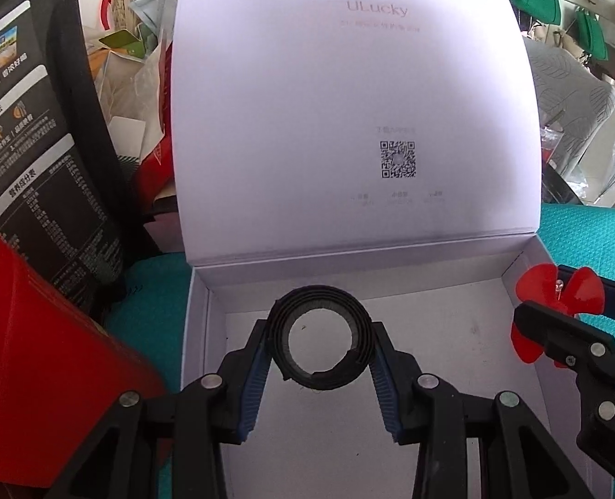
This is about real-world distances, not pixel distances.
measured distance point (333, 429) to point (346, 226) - 0.112 meters
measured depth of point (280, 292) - 0.162 meters
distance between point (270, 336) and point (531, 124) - 0.194 meters
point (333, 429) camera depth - 0.134 meters
